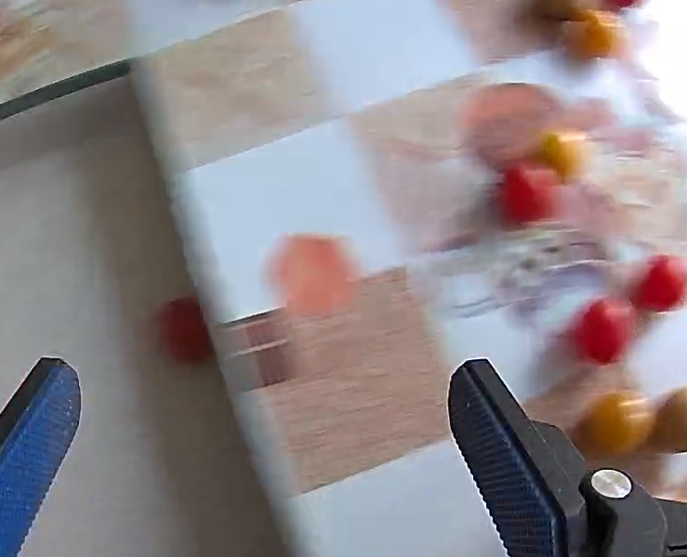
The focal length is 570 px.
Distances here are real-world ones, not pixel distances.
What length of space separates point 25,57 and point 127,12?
0.055 m

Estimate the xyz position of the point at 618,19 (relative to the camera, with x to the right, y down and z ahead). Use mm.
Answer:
(142, -123, 242)

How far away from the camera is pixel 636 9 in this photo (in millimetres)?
244

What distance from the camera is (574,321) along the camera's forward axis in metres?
0.205

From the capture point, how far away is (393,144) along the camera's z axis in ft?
0.723

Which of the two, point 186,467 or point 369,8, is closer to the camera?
point 186,467

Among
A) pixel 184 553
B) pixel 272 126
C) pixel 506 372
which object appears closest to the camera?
pixel 184 553

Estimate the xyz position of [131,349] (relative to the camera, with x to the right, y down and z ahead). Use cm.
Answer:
(-7.4, 2.6, 19.3)

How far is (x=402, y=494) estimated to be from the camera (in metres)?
0.189

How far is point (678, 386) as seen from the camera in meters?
0.199

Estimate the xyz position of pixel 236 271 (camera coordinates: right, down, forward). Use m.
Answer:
(-0.039, -0.002, 0.206)

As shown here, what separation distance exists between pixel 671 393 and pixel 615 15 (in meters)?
0.179

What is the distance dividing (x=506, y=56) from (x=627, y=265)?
10.4cm

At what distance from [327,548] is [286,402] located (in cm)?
5.4

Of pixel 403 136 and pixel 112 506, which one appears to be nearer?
pixel 112 506

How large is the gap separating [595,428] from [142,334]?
0.164m

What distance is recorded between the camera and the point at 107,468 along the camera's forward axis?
0.594 ft

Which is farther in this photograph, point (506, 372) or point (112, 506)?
point (506, 372)

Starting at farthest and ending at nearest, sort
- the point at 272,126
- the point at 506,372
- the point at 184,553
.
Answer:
1. the point at 272,126
2. the point at 506,372
3. the point at 184,553

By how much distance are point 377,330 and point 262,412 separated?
0.049 m

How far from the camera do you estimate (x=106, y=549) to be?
0.568 feet

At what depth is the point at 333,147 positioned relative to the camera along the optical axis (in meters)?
0.219

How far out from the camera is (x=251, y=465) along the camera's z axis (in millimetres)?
185
